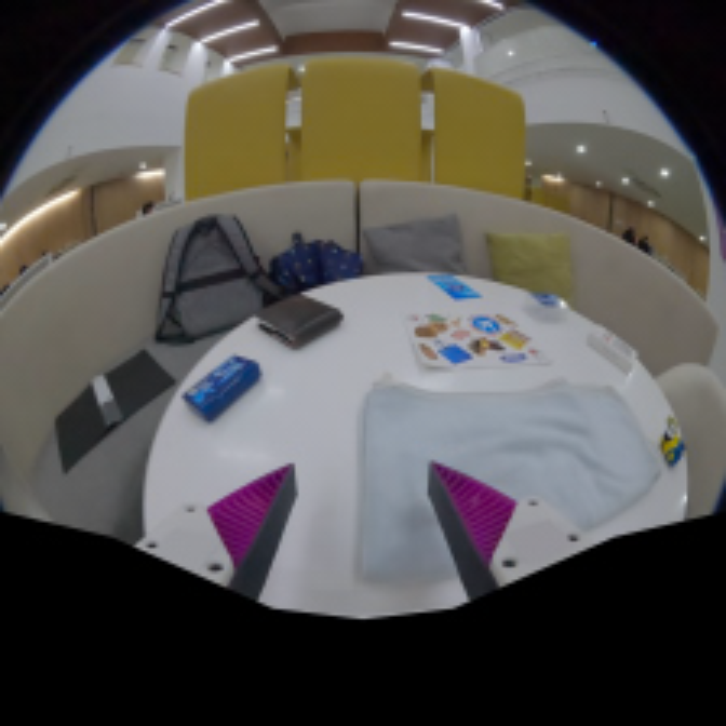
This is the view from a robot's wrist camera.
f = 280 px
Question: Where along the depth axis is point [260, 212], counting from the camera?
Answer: Its depth is about 99.3 cm.

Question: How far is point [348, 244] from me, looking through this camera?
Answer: Somewhere near 117.9 cm.

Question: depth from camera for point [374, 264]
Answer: Roughly 112.0 cm.

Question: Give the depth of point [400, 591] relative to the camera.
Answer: Around 15.0 cm.

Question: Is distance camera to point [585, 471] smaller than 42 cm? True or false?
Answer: true

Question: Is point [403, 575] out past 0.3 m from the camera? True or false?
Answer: false

